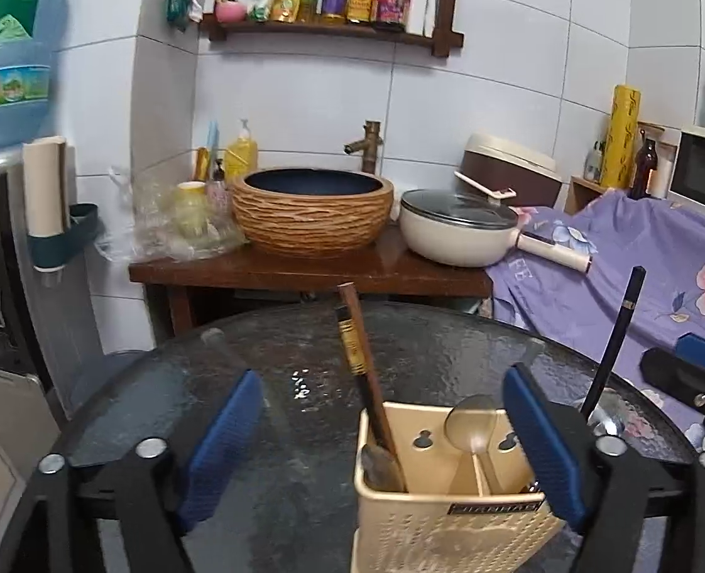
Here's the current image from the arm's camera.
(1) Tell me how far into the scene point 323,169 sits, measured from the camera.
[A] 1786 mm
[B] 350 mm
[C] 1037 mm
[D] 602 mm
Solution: C
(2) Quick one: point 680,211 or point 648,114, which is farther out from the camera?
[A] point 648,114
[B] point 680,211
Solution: A
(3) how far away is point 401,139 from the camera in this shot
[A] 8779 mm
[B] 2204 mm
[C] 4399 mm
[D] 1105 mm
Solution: D
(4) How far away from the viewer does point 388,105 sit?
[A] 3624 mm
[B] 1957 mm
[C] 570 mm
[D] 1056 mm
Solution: D
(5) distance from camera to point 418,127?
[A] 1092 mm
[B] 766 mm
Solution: A
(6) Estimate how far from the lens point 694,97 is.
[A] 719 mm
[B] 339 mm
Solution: A
